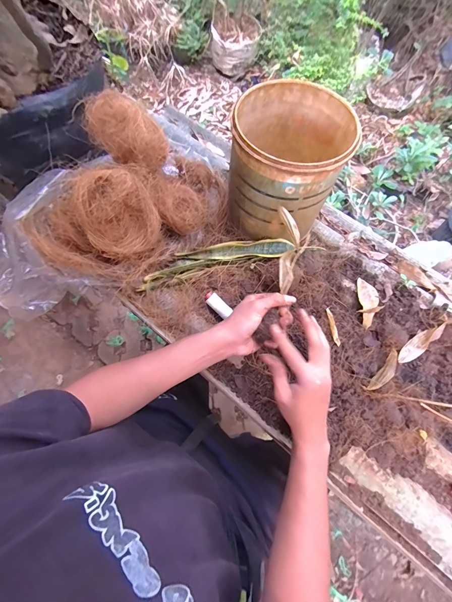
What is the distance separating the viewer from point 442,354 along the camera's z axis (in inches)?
17.76

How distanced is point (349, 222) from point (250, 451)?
76.8 centimetres

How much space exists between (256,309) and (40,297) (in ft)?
1.18

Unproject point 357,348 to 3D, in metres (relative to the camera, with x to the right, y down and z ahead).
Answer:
(0.215, 0.078, 0.463)

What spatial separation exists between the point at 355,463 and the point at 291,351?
0.648 feet

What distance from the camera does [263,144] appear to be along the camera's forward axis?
0.53 metres

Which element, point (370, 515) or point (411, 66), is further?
point (411, 66)

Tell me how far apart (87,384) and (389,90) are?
2.61 meters

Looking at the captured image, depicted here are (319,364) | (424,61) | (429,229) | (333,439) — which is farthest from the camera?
(424,61)

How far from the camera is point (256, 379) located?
438 mm

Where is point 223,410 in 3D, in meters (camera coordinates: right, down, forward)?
(-0.010, 0.415, 1.075)

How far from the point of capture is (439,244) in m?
1.43

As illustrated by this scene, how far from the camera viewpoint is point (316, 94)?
17.28 inches

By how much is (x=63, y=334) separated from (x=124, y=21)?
215.0 cm

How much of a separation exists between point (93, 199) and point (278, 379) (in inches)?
14.25

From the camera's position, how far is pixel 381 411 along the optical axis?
1.377ft

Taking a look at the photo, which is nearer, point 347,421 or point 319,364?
point 319,364

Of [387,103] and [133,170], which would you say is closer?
[133,170]

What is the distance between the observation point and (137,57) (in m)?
1.93

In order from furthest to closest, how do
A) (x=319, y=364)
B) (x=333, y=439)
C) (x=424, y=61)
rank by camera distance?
1. (x=424, y=61)
2. (x=333, y=439)
3. (x=319, y=364)

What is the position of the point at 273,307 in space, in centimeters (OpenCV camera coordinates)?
(6.4, 0.9, 38.5)

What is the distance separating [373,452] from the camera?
399 mm

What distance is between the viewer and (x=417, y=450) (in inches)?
15.66
